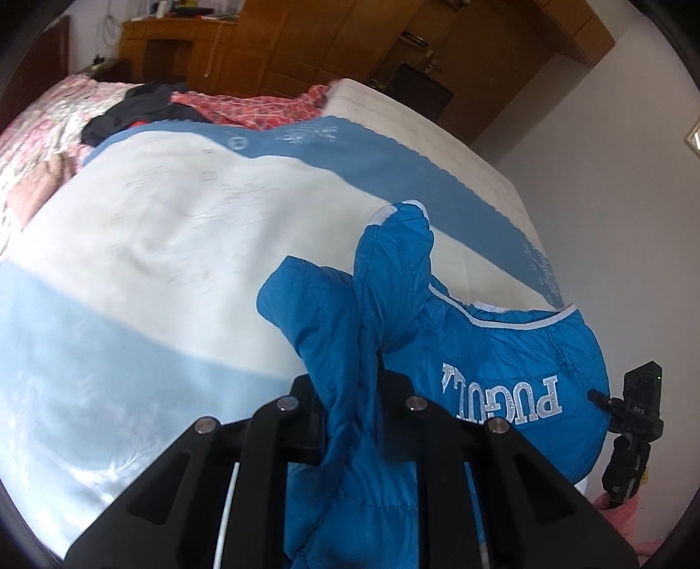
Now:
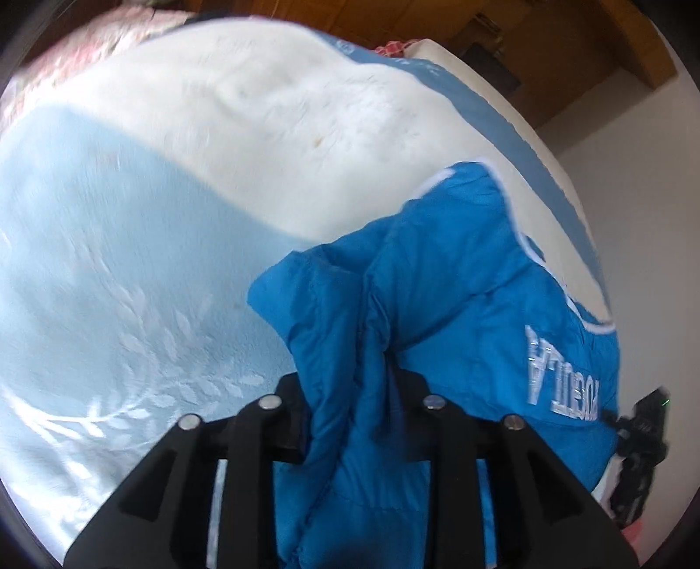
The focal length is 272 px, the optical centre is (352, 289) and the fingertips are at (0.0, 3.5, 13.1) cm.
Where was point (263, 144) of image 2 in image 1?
[170, 289]
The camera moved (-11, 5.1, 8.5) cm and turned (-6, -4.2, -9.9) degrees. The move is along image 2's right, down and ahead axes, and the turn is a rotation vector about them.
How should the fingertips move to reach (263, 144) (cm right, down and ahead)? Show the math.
Match in image 1: (170, 289)
Lens distortion: too large to triangulate
Depth by eye ≈ 17.2 cm
Right of the camera ≈ -6.6 cm
Down from the camera ≈ -10.7 cm
From the fingertips = (right, down, depth) - fingertips = (-6.6, -10.7, 17.2) - (0.0, 3.5, 13.1) = (-6.6, -14.2, 4.1) cm
If I closed now, would that point be between the fingertips? no
